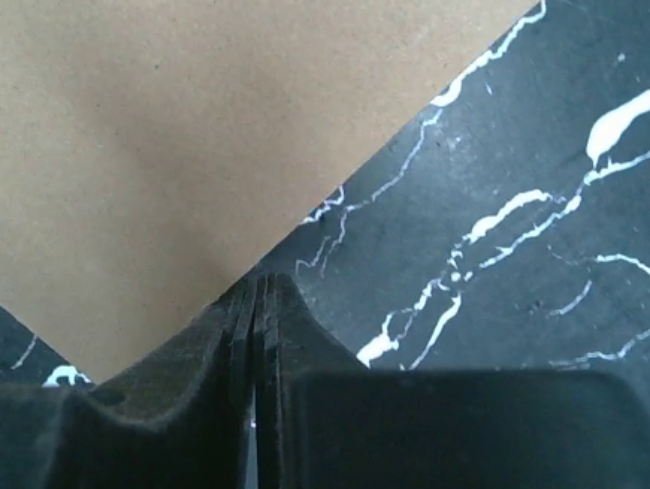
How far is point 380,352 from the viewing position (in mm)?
195

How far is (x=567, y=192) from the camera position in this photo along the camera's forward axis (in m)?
0.180

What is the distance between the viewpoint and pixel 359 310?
190 mm

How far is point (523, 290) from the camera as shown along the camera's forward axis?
0.190 meters

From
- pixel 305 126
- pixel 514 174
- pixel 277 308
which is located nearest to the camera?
pixel 277 308

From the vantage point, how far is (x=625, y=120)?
174 millimetres

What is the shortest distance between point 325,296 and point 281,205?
0.041m

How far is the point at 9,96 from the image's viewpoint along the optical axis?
13.9cm

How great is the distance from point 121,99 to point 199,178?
0.028 meters

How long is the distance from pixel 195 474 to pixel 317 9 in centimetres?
11.8

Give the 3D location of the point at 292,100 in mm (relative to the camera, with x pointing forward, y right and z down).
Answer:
(149, -9, -37)

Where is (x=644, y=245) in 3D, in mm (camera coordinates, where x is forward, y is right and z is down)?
(187, 99, 0)

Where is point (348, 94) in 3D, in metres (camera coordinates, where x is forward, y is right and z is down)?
(0.151, 0.006, -0.039)

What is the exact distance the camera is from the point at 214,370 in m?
0.082

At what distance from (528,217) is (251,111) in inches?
3.57

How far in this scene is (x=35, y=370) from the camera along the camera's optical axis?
19.1 cm

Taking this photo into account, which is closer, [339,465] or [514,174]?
[339,465]

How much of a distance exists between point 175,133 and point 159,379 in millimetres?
86

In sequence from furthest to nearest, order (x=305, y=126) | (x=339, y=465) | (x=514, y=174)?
1. (x=514, y=174)
2. (x=305, y=126)
3. (x=339, y=465)

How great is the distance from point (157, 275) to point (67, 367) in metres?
0.059

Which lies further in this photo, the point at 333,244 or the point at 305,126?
the point at 333,244

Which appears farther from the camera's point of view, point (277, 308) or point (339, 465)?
point (277, 308)

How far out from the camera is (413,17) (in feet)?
0.478
